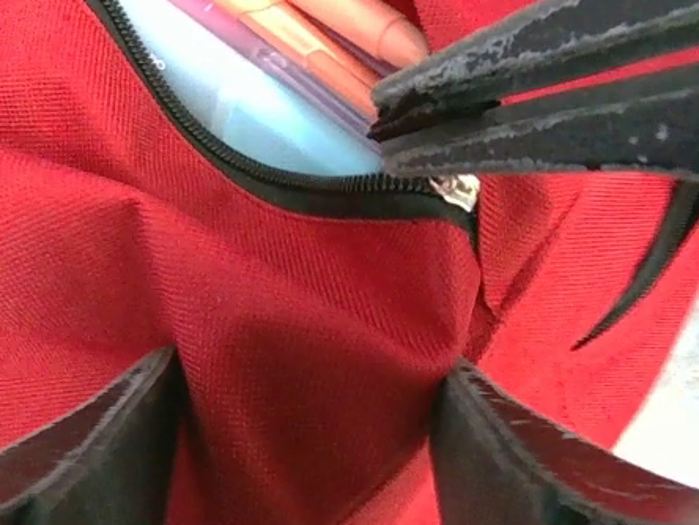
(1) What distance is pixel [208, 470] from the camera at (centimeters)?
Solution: ~13 cm
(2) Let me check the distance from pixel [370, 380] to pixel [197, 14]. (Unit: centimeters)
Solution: ~10 cm
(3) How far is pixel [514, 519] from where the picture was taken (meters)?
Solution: ~0.08 m
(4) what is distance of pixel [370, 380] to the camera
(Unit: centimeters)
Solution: ~13 cm
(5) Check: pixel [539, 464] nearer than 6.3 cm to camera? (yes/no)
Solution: No
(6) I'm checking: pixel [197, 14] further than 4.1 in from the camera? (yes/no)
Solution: Yes
